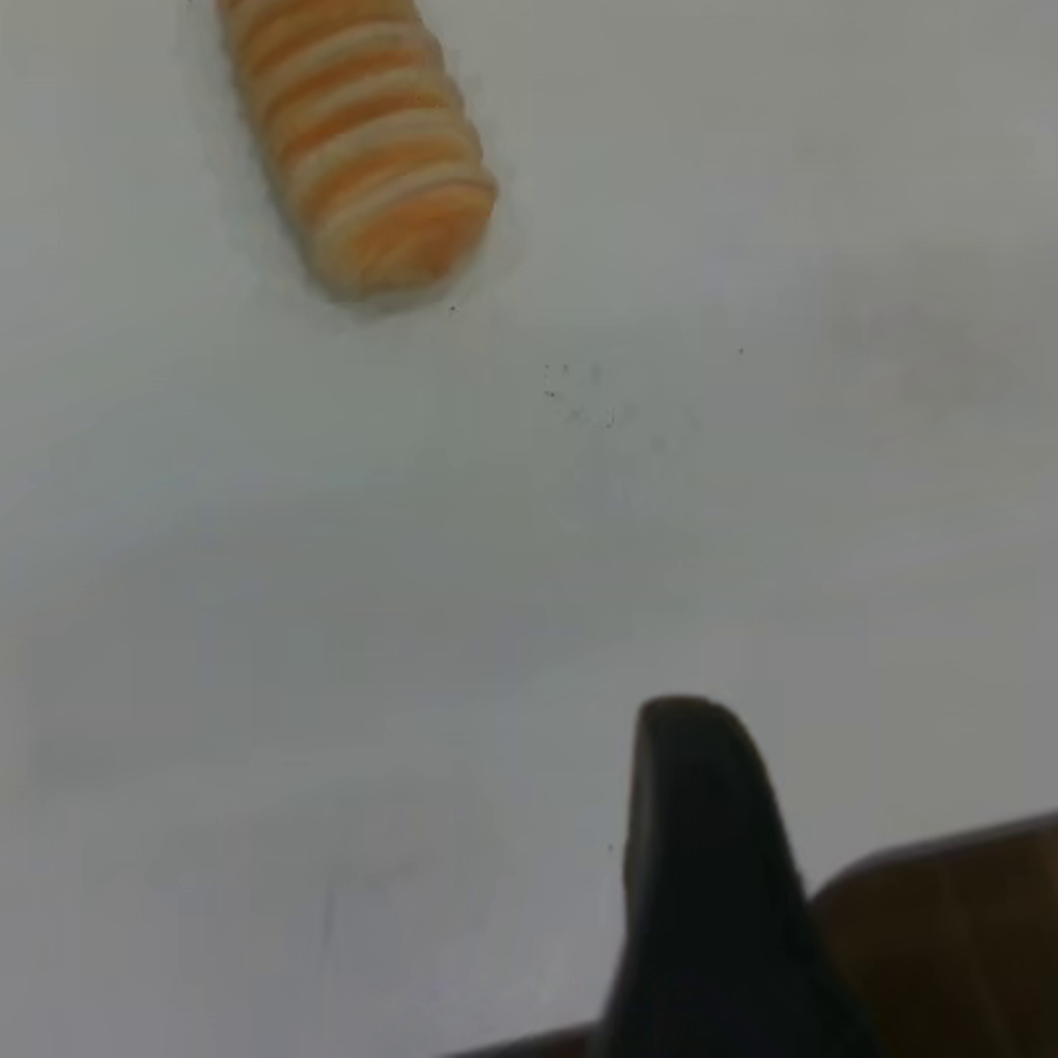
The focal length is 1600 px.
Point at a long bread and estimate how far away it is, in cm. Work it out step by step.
Position in the image: (353, 95)
Endpoints: (256, 138), (441, 57)
Span in the image = sqrt((441 - 256)^2 + (138 - 57)^2) = 202 px
True span ≈ 5.8 cm
Depth = focal length * true span / span in the image = 1600 * 5.8 / 202 = 45.9 cm
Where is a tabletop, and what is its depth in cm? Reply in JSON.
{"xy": [51, 584], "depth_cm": 42.2}
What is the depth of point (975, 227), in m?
0.473
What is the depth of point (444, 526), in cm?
42.7
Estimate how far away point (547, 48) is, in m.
0.515
